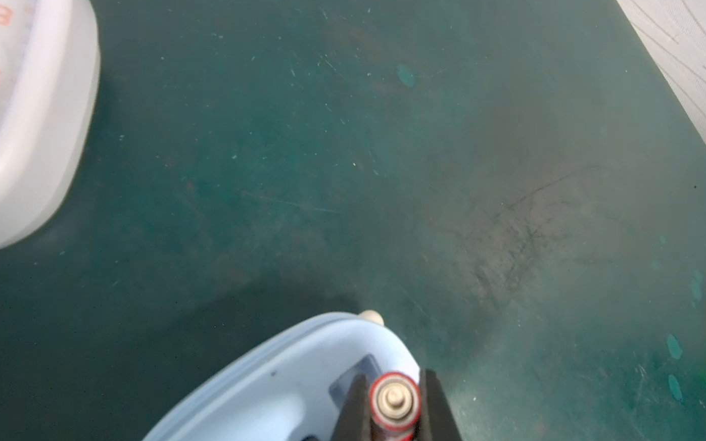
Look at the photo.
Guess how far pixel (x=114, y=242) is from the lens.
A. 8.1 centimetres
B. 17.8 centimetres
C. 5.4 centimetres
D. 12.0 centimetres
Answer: D
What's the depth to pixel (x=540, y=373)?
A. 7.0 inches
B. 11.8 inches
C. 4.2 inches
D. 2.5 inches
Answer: A
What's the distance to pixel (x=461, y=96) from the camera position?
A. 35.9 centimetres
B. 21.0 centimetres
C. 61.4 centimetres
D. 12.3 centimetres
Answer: B
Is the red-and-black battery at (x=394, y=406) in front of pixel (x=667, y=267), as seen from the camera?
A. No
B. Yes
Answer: B
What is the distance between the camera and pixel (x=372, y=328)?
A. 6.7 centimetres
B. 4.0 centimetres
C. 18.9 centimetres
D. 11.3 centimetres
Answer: D
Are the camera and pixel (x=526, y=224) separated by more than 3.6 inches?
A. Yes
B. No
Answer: A
